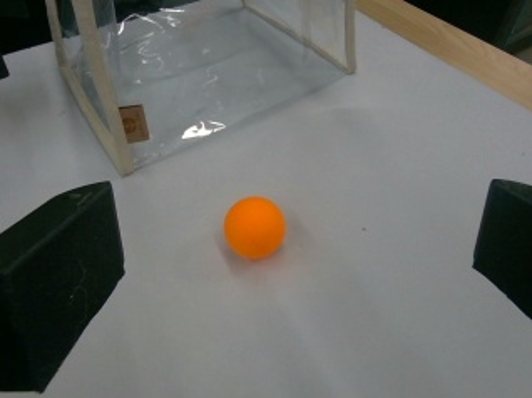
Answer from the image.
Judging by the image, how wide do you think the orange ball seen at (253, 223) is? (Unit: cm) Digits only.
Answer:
3.8
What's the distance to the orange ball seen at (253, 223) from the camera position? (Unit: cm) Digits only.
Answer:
22.2
